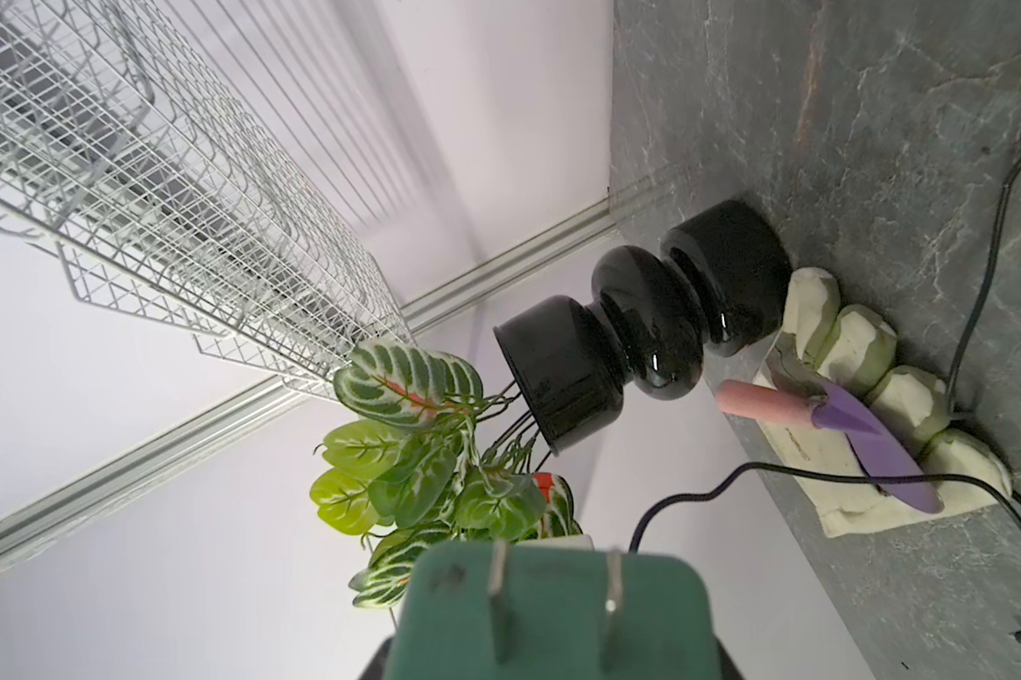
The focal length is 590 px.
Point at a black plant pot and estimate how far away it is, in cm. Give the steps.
Pixel: (686, 302)
Edge pixels: (616, 246), (687, 392)
Size in the image = sqrt((687 - 616)**2 + (392 - 246)**2) = 162 px
Actual size ~ 9.9 cm
Distance from the camera = focal length * actual size / size in the image = 590 * 9.9 / 162 = 36.1 cm
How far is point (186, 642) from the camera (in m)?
0.730
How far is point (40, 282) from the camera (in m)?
0.468
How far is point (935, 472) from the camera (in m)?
0.289
